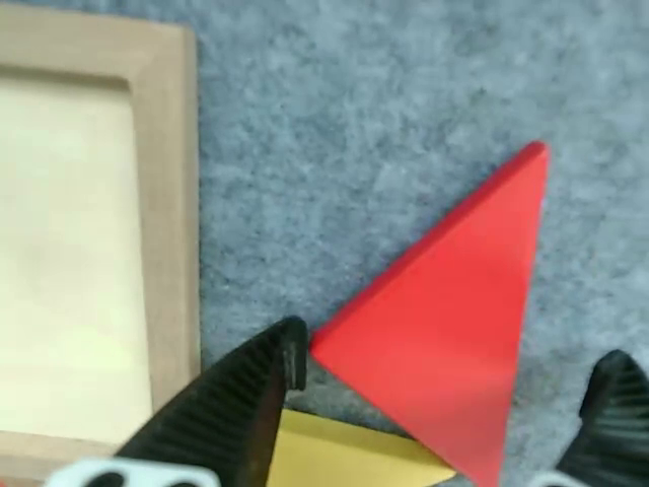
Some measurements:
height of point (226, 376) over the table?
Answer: 23 millimetres
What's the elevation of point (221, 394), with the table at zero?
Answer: 28 millimetres
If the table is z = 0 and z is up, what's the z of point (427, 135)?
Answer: 0 millimetres
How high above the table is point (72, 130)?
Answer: 0 millimetres
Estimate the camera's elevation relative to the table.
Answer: 97 millimetres
